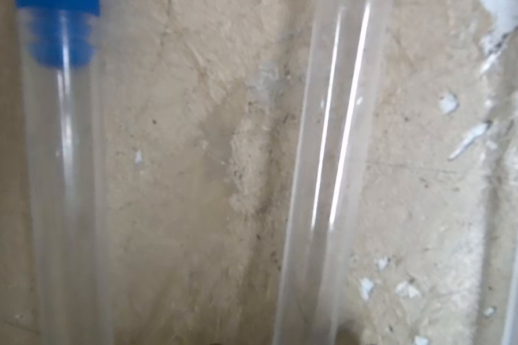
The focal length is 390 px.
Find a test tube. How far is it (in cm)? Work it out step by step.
Pixel: (350, 15)
Endpoints: (286, 235), (351, 245)
Apparent size = √((351 - 286)² + (245 - 235)²) = 66 px
Real size ≈ 1.6 cm
Distance = focal length × real size / apparent size = 390 × 1.6 / 66 = 9.5 cm
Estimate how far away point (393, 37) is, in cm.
8.9
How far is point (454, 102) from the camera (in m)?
0.090
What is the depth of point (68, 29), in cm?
7.9
